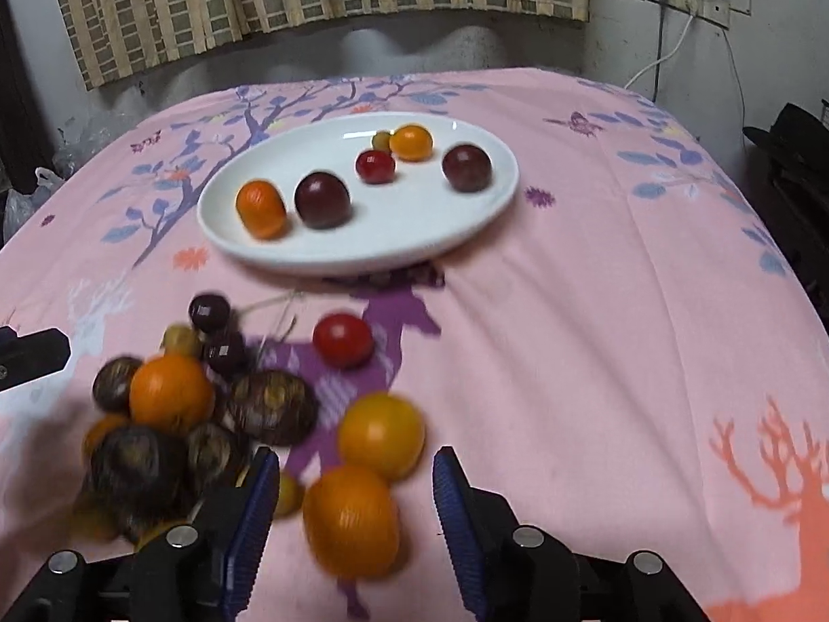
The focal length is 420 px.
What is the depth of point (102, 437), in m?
0.160
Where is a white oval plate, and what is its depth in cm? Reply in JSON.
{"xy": [413, 219], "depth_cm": 29.3}
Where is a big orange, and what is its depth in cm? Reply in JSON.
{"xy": [349, 513], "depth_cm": 13.5}
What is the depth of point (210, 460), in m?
0.176
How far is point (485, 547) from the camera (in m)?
0.075
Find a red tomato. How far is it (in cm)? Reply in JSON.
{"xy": [341, 335], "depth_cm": 21.3}
